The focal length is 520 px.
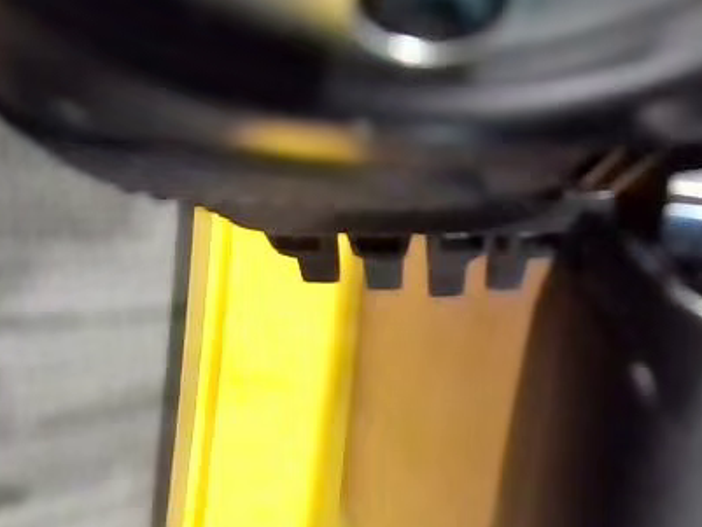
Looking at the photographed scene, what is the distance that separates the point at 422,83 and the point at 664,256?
0.031 m

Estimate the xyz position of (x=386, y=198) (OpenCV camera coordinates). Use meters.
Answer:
(0.004, -0.007, 0.061)

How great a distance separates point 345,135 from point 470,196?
1.9 cm

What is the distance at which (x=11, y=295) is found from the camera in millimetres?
601

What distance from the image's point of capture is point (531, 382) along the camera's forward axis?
69 millimetres

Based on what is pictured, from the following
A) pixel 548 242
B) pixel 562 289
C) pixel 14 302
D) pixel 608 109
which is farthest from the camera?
pixel 14 302

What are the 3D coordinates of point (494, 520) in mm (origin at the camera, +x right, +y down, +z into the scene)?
(22, 39, 76)

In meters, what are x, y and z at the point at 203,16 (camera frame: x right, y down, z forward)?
(-0.011, -0.019, 0.045)

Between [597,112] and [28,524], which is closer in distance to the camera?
[597,112]

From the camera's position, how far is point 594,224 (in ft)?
0.197

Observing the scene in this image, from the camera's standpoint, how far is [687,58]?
40mm

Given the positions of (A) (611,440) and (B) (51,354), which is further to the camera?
(B) (51,354)

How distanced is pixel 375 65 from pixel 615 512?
49 mm

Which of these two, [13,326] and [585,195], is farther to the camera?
[13,326]

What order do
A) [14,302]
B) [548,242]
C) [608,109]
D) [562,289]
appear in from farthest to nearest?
[14,302] > [548,242] > [562,289] > [608,109]

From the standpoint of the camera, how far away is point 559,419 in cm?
5.9

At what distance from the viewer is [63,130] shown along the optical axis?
0.052 metres

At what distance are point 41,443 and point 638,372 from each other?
722 millimetres

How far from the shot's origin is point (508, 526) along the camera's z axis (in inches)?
2.73

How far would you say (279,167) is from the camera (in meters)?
0.053

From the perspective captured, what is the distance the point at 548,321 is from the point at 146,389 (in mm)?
671

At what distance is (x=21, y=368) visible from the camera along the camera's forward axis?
614 mm
